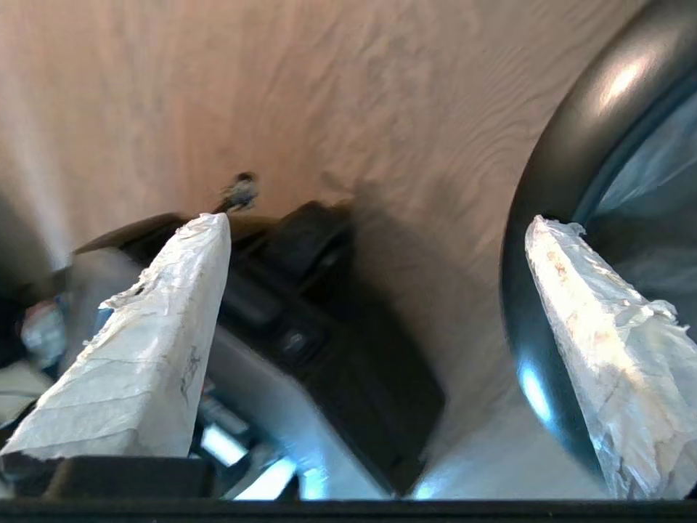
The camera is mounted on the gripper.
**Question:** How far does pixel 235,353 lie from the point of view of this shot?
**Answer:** 40 cm.

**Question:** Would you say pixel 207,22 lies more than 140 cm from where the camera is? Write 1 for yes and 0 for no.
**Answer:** 0

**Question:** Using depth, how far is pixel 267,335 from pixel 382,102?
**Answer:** 27 cm.

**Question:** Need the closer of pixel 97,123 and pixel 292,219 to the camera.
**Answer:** Pixel 292,219.

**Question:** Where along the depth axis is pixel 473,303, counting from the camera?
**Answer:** 56 cm.

